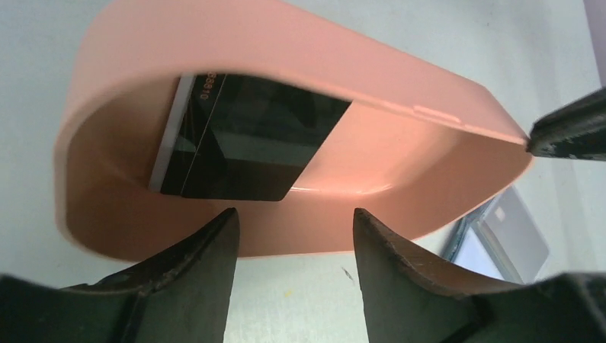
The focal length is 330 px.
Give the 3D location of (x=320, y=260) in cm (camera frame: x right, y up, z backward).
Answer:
(1.0, -5.2, -19.2)

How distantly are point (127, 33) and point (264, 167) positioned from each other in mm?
79

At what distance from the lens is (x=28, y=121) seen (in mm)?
126

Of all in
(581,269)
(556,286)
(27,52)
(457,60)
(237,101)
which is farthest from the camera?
(581,269)

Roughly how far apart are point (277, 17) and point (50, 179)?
11.1 cm

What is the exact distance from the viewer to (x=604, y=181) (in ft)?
1.617

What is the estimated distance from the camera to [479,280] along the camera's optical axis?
6.8cm

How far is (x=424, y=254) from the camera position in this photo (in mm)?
93

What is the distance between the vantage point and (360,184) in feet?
0.651

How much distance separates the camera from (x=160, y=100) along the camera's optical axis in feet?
0.347

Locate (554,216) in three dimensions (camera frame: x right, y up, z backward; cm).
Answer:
(29.2, -5.3, -38.0)

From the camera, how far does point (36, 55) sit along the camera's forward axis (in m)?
0.131

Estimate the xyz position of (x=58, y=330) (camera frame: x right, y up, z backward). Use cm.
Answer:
(-3.2, -2.1, -4.2)

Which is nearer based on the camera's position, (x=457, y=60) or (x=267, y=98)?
(x=267, y=98)

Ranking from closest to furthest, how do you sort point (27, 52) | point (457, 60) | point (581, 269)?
point (27, 52) → point (457, 60) → point (581, 269)

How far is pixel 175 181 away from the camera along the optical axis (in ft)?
0.437

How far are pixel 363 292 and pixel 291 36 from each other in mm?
94

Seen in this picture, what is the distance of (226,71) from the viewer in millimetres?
68

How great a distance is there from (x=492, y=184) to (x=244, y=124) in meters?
0.120

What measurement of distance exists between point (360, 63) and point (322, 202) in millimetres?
106

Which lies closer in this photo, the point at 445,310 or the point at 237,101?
the point at 445,310

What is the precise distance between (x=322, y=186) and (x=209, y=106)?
97mm

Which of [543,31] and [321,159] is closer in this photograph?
[321,159]
